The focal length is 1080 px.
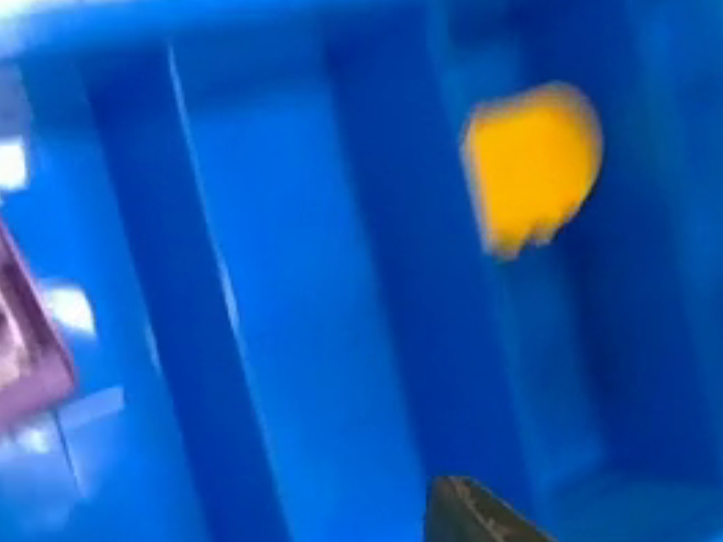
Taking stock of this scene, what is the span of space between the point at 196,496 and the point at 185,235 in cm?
8.8

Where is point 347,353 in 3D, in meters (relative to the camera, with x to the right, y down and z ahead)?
(-0.005, 0.027, 0.357)

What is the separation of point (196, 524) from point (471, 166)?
0.440 feet

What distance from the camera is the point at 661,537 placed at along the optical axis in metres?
0.341

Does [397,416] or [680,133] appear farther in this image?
[680,133]

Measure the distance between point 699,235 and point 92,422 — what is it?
0.865ft

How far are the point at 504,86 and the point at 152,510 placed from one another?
0.194m

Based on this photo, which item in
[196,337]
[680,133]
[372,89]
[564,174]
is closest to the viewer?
[196,337]

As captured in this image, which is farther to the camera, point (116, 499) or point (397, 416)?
point (397, 416)

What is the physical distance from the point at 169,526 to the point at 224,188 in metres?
0.105

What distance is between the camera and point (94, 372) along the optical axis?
1.011 ft

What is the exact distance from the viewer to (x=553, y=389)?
0.404 m

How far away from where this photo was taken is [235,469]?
11.85 inches

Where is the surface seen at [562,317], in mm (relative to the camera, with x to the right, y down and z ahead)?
(72, 18, 408)

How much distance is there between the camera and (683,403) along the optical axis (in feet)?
1.247

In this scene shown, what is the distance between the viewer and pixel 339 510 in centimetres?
35.2

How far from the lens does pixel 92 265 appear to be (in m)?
0.310

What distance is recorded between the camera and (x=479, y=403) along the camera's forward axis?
340 mm

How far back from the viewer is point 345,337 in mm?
356

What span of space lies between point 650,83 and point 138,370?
186 mm

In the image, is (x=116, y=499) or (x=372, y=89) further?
(x=372, y=89)

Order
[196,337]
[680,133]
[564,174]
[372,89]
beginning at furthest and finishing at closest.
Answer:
[680,133], [564,174], [372,89], [196,337]

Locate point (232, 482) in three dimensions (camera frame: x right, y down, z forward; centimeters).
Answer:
(-3.7, 6.1, 30.5)
